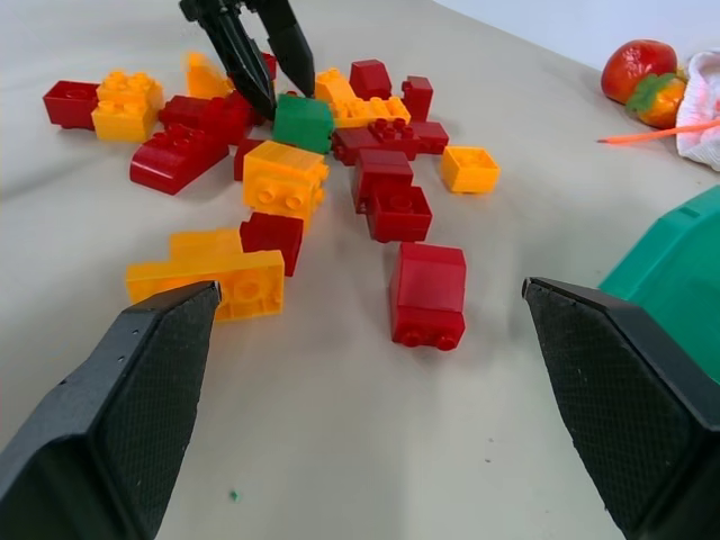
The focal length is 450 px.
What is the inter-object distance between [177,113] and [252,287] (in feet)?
0.549

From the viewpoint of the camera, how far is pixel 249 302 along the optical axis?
19.4cm

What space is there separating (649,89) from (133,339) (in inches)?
22.18

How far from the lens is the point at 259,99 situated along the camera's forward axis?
29.9 centimetres

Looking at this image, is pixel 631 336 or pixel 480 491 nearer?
pixel 631 336

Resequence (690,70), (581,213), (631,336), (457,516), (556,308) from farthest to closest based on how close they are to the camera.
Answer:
(690,70)
(581,213)
(457,516)
(556,308)
(631,336)

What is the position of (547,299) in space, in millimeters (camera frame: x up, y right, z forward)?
(-6, 41, 93)

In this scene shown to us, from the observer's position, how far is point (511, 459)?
0.170 metres

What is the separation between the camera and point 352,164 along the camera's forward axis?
30.7 centimetres

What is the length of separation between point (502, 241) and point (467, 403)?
12.2 centimetres

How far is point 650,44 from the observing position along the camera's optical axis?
48.6 cm

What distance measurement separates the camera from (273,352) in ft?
0.625

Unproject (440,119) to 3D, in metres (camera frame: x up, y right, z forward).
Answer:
(0.135, 0.078, 0.398)

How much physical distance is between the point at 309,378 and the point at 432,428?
5.3 centimetres

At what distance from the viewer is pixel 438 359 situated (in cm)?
20.1

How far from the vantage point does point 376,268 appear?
23.9cm

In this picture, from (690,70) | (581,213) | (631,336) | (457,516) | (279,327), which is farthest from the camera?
(690,70)

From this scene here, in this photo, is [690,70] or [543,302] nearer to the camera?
[543,302]

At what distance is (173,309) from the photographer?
0.077 meters

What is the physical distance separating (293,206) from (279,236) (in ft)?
0.067

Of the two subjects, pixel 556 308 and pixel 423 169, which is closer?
pixel 556 308

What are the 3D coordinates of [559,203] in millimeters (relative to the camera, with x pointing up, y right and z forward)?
(48, 148, 318)

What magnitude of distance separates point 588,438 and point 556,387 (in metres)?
0.013
